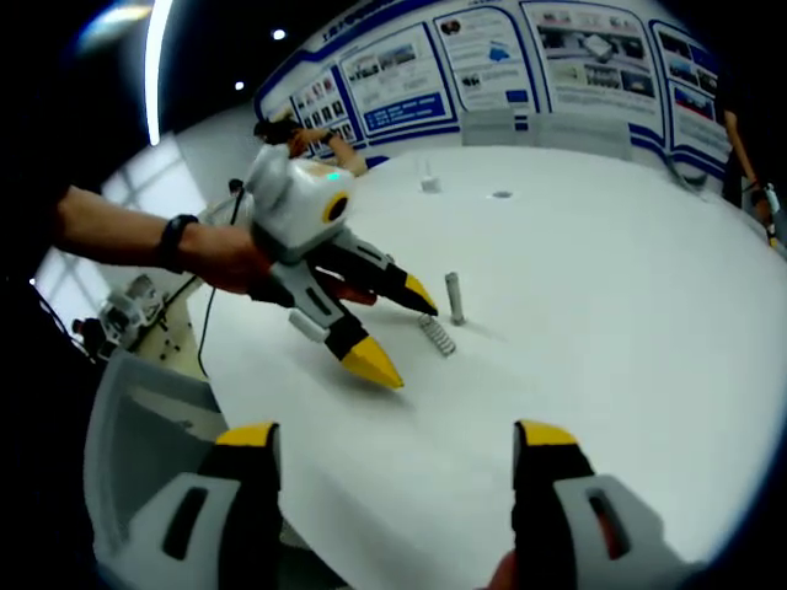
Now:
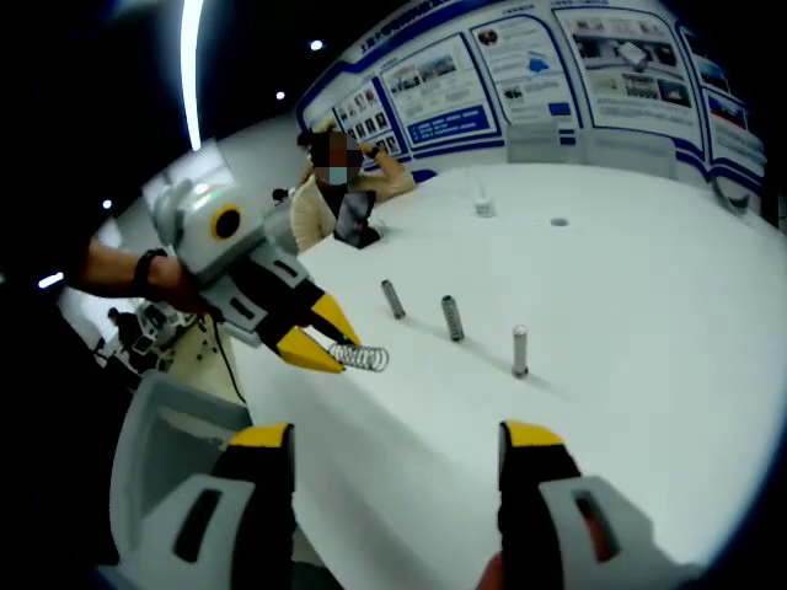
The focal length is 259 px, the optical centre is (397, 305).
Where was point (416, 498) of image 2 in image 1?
[367, 444]
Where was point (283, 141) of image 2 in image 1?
[240, 132]
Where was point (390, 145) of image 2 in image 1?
[346, 133]
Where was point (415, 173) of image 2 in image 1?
[369, 159]
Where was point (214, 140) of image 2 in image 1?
[172, 133]
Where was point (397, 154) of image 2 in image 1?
[353, 141]
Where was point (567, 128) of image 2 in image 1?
[522, 114]
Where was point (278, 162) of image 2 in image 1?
[234, 153]
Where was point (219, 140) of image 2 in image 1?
[177, 133]
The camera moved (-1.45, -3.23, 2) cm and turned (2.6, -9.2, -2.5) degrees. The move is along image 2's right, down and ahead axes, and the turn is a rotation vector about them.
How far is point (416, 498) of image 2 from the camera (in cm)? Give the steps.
In image 1: (367, 444)
Lens distortion: too large to triangulate
Estimated depth ~ 16.3 cm
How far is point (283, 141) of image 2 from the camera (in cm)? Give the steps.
In image 1: (240, 132)
Lens distortion: too large to triangulate
Estimated depth ~ 365.7 cm
